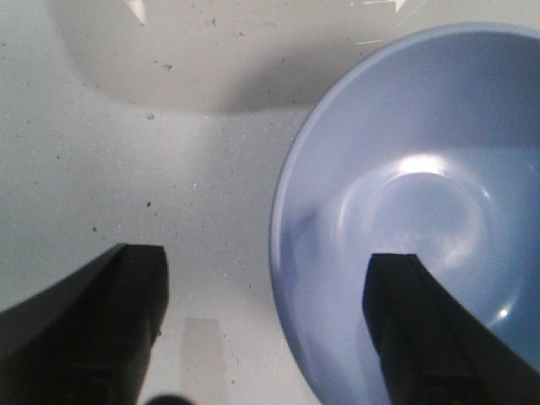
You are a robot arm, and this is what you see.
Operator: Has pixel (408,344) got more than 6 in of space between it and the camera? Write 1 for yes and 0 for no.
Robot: 0
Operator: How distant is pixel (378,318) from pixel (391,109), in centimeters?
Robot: 8.4
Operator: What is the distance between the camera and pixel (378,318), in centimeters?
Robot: 9.9
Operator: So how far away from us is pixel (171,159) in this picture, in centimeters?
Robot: 17.9
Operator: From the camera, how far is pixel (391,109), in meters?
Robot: 0.155
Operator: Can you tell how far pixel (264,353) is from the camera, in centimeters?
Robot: 17.3
